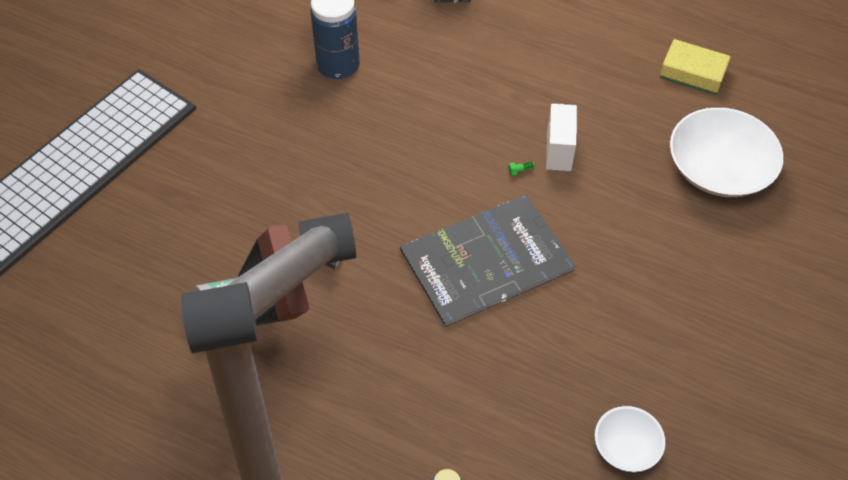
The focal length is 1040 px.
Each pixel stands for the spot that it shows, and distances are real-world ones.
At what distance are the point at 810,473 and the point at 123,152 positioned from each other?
1.092 m

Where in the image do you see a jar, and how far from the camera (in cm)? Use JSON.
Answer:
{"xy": [335, 37], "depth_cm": 163.6}

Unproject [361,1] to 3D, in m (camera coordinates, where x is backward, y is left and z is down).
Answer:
(-1.826, 0.109, -0.417)

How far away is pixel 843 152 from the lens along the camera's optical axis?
1638 mm

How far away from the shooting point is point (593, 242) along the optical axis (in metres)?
1.542

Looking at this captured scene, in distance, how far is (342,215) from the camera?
114.6 cm

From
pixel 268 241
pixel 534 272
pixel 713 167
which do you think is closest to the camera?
pixel 268 241

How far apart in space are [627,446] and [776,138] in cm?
55.6

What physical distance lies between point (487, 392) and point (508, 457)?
9.6cm

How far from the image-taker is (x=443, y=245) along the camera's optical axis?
1.525 m

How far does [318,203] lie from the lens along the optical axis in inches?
62.22

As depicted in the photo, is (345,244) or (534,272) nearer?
(345,244)

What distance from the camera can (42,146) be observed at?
1623 mm

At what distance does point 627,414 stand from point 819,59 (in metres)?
0.766

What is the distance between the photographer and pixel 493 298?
147.4 centimetres

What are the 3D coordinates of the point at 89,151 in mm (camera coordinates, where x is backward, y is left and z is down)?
(-1614, 518, -137)

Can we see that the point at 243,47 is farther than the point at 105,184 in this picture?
Yes

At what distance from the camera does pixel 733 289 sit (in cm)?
149.7
